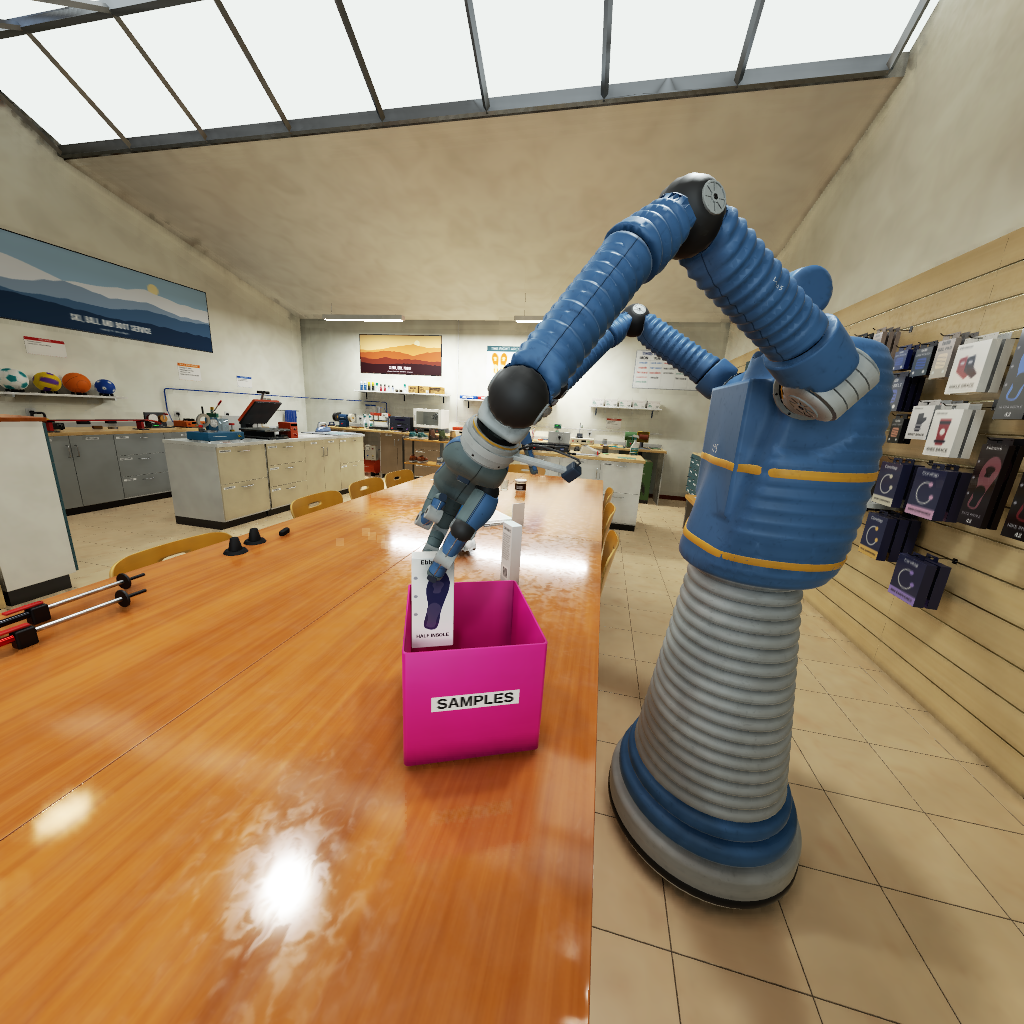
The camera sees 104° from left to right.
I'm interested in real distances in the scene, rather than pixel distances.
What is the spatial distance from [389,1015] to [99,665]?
94.0 centimetres

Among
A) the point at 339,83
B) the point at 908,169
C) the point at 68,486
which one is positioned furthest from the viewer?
the point at 68,486

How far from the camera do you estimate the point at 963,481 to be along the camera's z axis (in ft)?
6.066

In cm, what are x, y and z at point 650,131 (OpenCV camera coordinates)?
(118.1, -324.5, 336.5)

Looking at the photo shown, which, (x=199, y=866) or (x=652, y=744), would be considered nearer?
(x=199, y=866)

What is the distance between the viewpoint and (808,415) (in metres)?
0.823

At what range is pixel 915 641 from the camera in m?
2.142

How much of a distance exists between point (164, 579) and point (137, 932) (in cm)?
113.8

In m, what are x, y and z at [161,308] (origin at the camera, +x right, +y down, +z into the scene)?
(-4.880, -2.833, 5.493)

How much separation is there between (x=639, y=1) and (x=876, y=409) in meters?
3.786

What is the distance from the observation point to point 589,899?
1.647 ft

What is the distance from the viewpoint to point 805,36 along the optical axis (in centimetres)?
275.7

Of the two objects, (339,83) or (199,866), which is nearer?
(199,866)

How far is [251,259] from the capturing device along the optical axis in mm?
5984

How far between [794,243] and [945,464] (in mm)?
3525

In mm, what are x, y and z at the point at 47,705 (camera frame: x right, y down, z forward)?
(-892, 372, 758)

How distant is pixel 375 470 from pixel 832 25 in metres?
7.391

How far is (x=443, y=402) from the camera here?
25.101 feet

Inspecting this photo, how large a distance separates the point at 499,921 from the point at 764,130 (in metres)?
5.037

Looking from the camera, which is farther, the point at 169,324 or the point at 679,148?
the point at 169,324

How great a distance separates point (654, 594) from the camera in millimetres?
3199

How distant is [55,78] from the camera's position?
3.739 m

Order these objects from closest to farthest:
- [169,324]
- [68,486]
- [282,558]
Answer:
1. [282,558]
2. [68,486]
3. [169,324]
